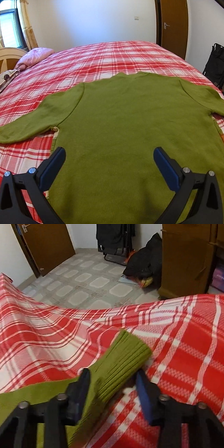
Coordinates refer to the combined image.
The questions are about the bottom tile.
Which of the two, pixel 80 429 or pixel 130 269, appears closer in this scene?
pixel 80 429

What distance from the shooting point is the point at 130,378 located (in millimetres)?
118

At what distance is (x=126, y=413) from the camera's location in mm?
106

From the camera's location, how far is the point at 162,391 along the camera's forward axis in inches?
3.95

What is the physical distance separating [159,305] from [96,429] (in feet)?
0.647

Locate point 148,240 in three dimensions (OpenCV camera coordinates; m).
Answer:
(0.409, -1.080, 1.155)

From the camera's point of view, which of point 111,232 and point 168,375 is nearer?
point 168,375

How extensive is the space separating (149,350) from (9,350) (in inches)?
9.86

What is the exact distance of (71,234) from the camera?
1.832 m

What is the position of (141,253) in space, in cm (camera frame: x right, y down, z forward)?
(28.5, -80.7, 108.8)

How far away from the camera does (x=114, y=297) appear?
46.61 inches

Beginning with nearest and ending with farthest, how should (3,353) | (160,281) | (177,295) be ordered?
1. (3,353)
2. (177,295)
3. (160,281)

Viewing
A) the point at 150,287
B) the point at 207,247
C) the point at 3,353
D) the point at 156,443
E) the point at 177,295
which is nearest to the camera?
the point at 156,443

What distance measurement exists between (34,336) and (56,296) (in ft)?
4.347

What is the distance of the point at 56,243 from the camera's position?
1708 millimetres

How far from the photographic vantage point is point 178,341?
0.427ft

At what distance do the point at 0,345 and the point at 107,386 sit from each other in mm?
257

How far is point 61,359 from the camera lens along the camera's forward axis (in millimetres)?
233

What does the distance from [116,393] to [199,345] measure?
100mm

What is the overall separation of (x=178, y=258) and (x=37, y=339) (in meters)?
0.837

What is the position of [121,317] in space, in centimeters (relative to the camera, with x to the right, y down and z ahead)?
(1.8, -3.7, 26.1)

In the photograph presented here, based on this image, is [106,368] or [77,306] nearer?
[106,368]

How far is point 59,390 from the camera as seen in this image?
15.9 cm
